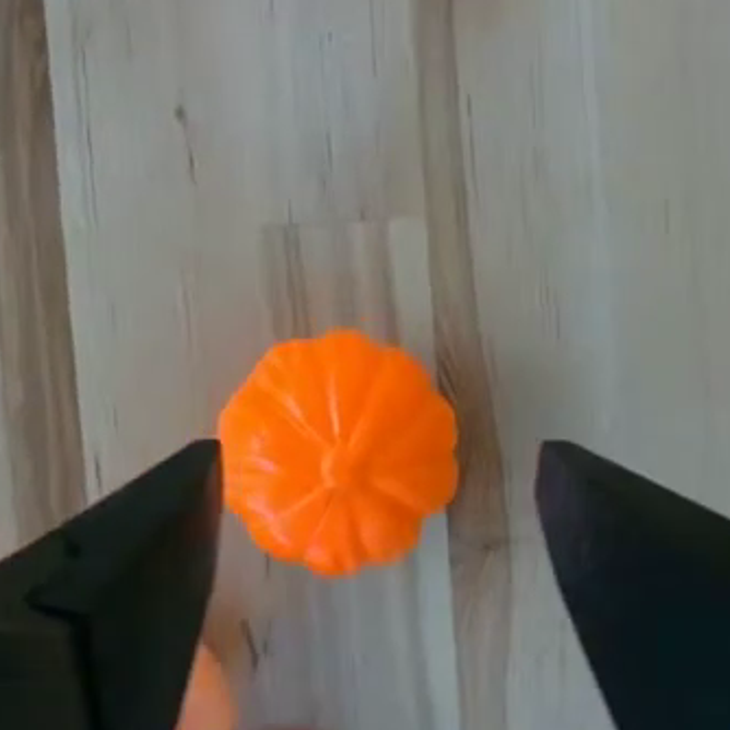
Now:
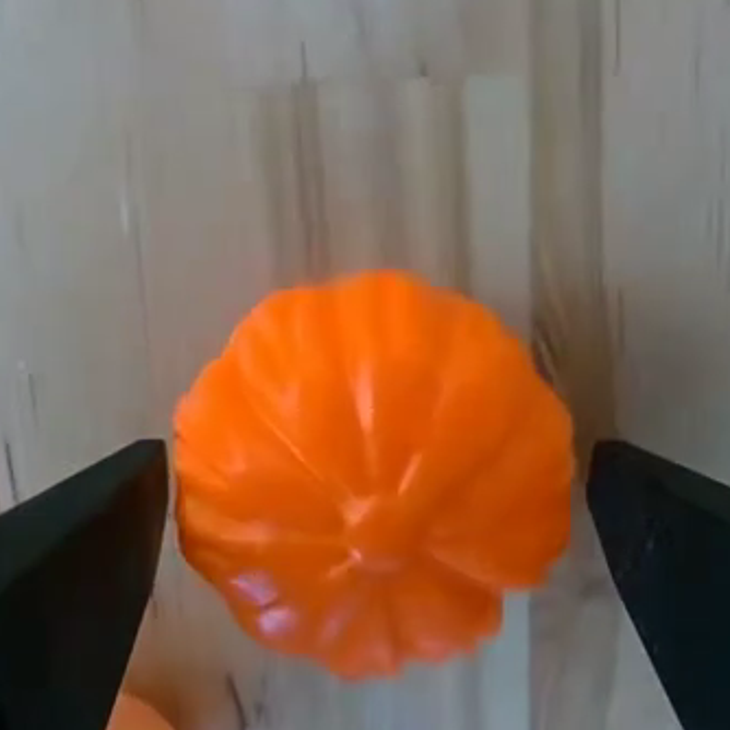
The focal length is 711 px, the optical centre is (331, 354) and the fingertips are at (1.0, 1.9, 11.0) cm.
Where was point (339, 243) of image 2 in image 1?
[315, 316]
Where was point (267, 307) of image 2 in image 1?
[275, 351]
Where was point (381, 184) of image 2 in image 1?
[339, 281]
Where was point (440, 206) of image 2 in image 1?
[376, 293]
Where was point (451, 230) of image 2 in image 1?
[384, 307]
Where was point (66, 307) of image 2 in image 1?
[141, 359]
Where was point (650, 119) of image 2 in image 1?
[499, 239]
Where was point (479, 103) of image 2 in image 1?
[397, 234]
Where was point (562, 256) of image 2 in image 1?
[453, 322]
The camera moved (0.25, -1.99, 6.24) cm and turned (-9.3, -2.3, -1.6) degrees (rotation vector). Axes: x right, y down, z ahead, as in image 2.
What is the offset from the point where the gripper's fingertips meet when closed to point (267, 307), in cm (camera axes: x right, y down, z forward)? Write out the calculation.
In image 1: (275, 351)
Lens distortion: small
With the camera's turn undone = (275, 351) rotated by (9.3, 2.3, 1.6) degrees = (305, 233)
Parallax in y = 233 - 307 = -74 px
Pixels from centre = 233 - 354 = -121 px
Depth = (focal length * move down - pixels from centre * move ahead) / parallax = (711 * (-1.99) - (-121) * 6.24) / (-74) = (-1414.89 - (-755.04)) / (-74) = -659.85 / (-74) = 8.9 cm
Right of the camera = (x - centre x) * depth / focal length = (267 - 331) * 8.9 / 711 = -0.8 cm
Down from the camera = (y - centre y) * depth / focal length = (307 - 354) * 8.9 / 711 = -0.6 cm
Offset = (right, down, depth) - fingertips = (-0.8, -0.6, 8.9) - (1.0, 1.9, 11.0) = (-1.8, -2.5, -2.1) cm
Would closing now pinch that exact spot? no
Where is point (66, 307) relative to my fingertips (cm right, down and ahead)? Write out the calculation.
In image 1: (141, 359)
Lens distortion: small
With the camera's turn undone = (141, 359) rotated by (9.3, 2.3, 1.6) degrees = (171, 238)
Parallax in x = 171 - 66 = 105 px
Pixels from centre = 171 - 331 = -160 px
Depth = (focal length * move right - pixels from centre * move ahead) / parallax = (711 * 0.25 - (-160) * 6.24) / 105 = (177.75 - (-998.4)) / 105 = 1176.15 / 105 = 11.2 cm
Right of the camera = (x - centre x) * depth / focal length = (66 - 331) * 11.2 / 711 = -4.2 cm
Down from the camera = (y - centre y) * depth / focal length = (307 - 354) * 11.2 / 711 = -0.7 cm
Offset = (right, down, depth) - fingertips = (-4.2, -0.7, 11.2) - (1.0, 1.9, 11.0) = (-5.2, -2.6, 0.2) cm
Would closing now pinch that exact spot? no
